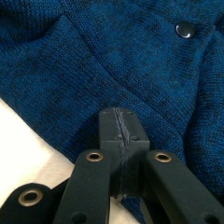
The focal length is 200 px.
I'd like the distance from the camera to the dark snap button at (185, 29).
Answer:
128mm
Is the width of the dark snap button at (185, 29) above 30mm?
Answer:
no
